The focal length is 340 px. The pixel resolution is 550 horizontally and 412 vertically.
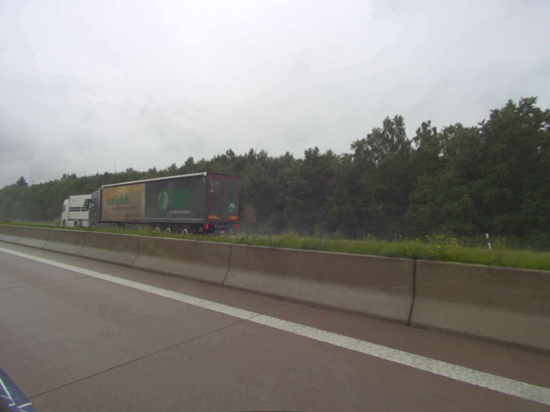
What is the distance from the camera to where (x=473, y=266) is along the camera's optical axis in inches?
162

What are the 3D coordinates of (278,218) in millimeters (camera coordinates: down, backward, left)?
(678, -19628, -183)

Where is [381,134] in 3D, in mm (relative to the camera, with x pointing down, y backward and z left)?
(-11434, -56520, -17479)

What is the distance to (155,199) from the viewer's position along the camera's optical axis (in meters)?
23.0

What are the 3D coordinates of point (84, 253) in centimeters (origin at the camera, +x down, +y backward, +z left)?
(145, -1072, 600)

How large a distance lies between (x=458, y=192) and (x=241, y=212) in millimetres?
32474

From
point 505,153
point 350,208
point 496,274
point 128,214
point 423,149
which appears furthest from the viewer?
point 423,149

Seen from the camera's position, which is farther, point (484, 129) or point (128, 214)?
point (484, 129)

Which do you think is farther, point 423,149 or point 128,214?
point 423,149

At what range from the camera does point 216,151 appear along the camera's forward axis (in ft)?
60.2

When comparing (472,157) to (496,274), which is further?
(472,157)

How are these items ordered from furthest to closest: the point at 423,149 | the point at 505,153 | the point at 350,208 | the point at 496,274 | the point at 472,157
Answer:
the point at 423,149 → the point at 350,208 → the point at 472,157 → the point at 505,153 → the point at 496,274

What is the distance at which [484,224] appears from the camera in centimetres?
3973

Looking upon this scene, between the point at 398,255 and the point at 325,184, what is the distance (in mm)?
51754

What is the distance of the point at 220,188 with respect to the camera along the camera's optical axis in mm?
18437

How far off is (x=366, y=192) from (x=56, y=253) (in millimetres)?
45732

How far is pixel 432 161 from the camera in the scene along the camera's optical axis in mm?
51859

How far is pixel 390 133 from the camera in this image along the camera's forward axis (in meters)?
55.7

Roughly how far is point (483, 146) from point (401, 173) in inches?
462

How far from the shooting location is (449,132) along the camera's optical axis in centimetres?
5310

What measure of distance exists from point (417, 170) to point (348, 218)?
56.4ft

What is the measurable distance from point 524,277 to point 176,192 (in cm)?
1985

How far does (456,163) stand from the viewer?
42.2 metres
